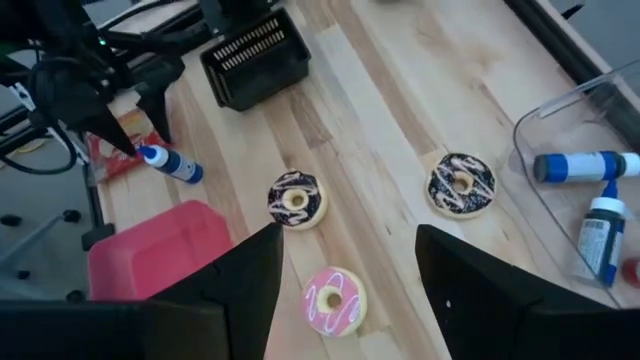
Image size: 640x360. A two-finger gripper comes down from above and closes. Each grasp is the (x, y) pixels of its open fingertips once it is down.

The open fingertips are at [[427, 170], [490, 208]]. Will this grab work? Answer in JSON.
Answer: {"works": true}

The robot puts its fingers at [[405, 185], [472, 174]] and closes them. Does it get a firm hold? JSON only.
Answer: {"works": false, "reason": "finger_hits_object"}

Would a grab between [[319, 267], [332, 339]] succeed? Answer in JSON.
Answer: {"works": true}

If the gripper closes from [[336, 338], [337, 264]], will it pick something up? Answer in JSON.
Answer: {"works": true}

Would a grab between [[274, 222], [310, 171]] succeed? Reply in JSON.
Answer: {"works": true}

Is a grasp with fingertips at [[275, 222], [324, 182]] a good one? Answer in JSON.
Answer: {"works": true}

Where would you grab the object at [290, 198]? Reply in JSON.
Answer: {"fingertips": [[281, 227], [318, 176]]}

